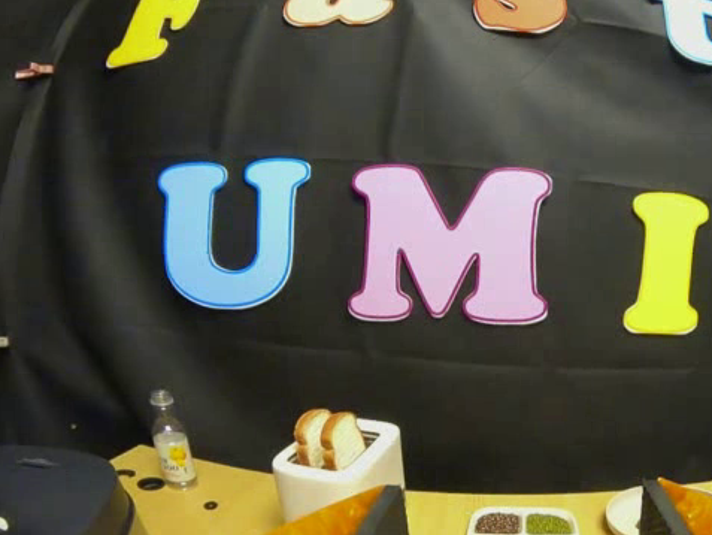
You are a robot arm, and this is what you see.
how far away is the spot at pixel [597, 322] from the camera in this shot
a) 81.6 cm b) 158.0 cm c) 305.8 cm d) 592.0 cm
a
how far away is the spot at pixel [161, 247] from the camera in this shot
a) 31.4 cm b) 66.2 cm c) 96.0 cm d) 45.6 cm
c
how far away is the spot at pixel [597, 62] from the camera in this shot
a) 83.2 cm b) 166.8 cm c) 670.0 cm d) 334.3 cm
a
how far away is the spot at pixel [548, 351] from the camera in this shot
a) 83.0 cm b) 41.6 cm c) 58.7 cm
a
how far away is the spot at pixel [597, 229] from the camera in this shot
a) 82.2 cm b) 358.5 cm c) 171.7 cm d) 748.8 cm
a
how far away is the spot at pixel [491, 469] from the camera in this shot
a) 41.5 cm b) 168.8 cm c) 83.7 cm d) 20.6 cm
c
